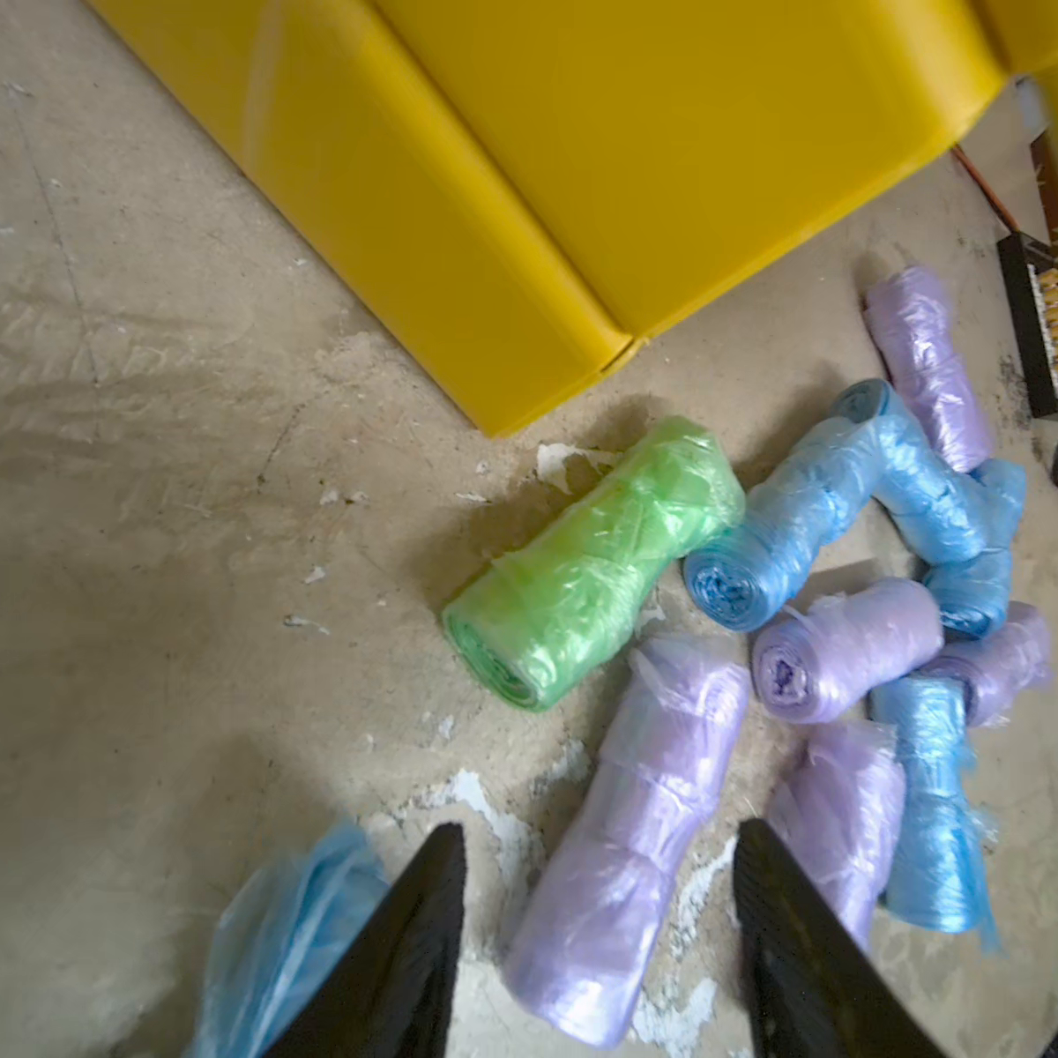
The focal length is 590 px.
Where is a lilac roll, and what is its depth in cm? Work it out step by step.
Location: (829, 655)
Endpoints: (820, 600), (870, 688)
Span in the image = sqrt((870 - 820)^2 + (688 - 600)^2) = 101 px
Physical span: about 3.8 cm
Distance = focal length * physical span / span in the image = 590 * 3.8 / 101 = 22.2 cm
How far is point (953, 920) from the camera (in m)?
0.248
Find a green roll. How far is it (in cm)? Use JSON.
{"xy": [547, 614], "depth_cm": 15.5}
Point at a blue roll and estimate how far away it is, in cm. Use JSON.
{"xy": [747, 570], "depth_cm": 20.6}
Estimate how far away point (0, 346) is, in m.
0.129
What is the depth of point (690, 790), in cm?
17.5
